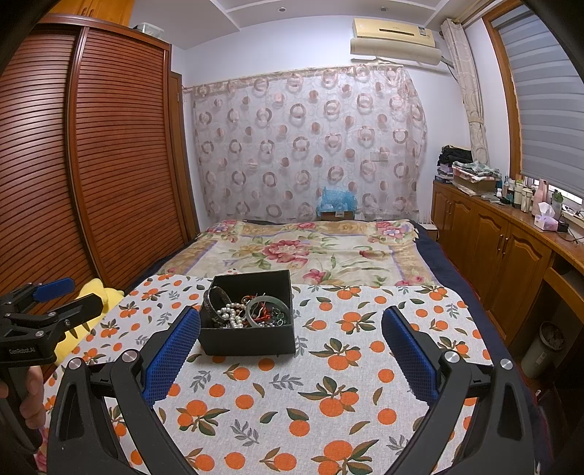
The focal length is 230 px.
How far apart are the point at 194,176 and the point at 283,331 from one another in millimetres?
2331

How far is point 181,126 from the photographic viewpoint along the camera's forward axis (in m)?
1.883

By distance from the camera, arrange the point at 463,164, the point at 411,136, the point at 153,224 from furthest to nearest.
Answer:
1. the point at 411,136
2. the point at 463,164
3. the point at 153,224

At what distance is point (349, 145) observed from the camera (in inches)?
73.99

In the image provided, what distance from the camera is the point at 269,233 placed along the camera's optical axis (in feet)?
4.757

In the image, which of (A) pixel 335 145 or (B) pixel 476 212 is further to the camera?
(A) pixel 335 145

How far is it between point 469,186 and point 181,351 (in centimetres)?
184.8

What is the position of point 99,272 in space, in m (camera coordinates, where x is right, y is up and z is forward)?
(-0.829, -0.110, 0.708)

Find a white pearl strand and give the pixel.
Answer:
(230,313)

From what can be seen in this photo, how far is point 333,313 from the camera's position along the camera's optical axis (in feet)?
1.110

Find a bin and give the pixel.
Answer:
[544, 346]

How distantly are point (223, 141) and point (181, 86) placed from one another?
0.853m

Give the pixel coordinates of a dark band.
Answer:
[214,300]

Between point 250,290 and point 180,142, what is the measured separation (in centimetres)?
214.9

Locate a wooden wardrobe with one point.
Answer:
(91, 154)

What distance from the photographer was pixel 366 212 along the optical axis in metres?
2.067

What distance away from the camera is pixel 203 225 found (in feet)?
7.881

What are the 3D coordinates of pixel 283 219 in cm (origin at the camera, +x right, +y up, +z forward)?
(-8.1, 28.0, 226.9)

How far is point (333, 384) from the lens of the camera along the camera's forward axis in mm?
223

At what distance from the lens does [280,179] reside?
2.105 m

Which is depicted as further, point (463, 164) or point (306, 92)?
point (306, 92)
